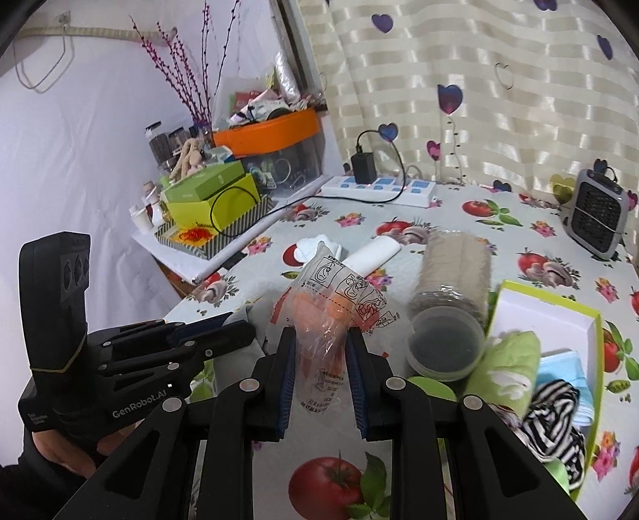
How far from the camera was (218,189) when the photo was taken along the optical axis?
548 millimetres

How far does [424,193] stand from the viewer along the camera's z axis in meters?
0.454

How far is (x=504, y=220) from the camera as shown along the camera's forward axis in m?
0.376

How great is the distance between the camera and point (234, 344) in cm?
15.7

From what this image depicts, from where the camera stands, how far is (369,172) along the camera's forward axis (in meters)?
0.521

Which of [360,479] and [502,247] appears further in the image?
[502,247]

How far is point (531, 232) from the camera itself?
33.4 cm

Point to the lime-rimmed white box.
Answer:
(545, 308)

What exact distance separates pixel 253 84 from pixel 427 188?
0.518 m

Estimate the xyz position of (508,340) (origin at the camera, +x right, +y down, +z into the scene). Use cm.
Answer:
(17.2, 7.1, 17.8)

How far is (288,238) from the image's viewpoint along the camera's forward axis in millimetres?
480

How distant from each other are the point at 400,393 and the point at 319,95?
0.677 metres

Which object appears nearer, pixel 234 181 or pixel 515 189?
pixel 515 189

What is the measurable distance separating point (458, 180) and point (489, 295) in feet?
1.271

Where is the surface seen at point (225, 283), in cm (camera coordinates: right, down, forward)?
(-16.1, 4.0, 41.8)

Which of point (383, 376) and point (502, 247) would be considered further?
point (502, 247)

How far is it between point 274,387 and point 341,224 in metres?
0.420

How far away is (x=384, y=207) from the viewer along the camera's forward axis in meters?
0.496
